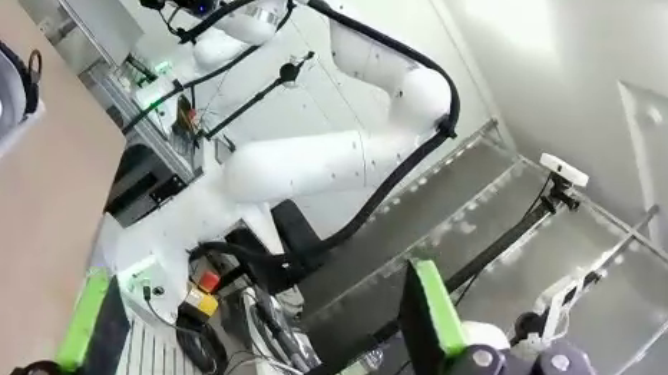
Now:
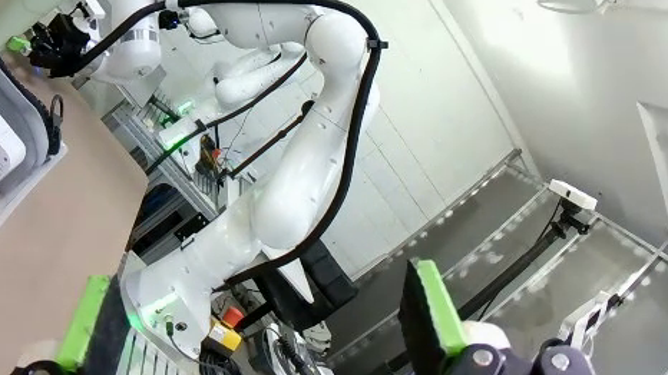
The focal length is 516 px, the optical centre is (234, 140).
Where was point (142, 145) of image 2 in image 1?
[118, 104]
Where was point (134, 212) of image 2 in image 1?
[111, 175]
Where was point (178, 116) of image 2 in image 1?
[155, 76]
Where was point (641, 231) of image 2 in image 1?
[616, 209]
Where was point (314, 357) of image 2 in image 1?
[290, 322]
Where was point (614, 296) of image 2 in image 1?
[590, 274]
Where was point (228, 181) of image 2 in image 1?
[204, 142]
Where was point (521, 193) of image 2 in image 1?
[495, 165]
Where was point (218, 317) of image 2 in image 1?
[194, 281]
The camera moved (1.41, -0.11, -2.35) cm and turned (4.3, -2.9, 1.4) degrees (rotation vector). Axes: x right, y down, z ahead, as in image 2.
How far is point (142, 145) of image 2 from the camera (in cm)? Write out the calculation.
Same point in image 1: (118, 104)
Lens distortion: small
With the camera's turn undone = (118, 104) rotated by (-4.3, 2.9, -1.4) degrees = (145, 145)
Shift in x = 145 − 142 = 3 px, too small to triangulate
Depth ≈ 209.4 cm
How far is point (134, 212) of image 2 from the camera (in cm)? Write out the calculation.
Same point in image 1: (111, 175)
Lens distortion: small
With the camera's turn undone = (111, 175) rotated by (-4.3, 2.9, -1.4) degrees = (139, 216)
Shift in x = 139 − 134 = 5 px, too small to triangulate
Depth ≈ 91.6 cm
